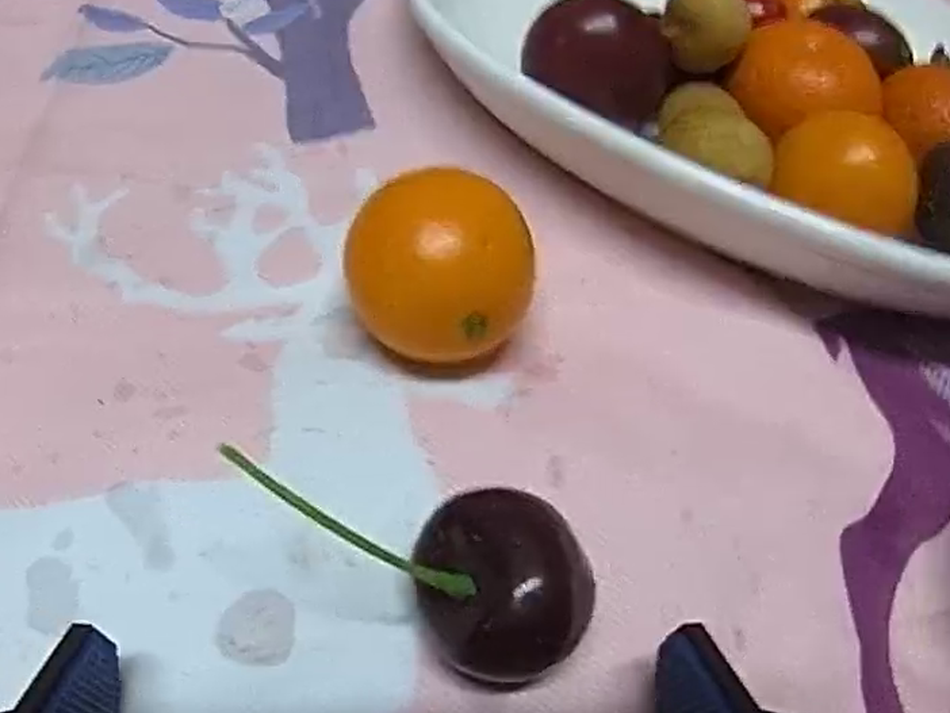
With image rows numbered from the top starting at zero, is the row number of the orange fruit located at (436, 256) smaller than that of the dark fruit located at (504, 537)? Yes.
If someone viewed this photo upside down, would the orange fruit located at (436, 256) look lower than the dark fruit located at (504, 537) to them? Yes.
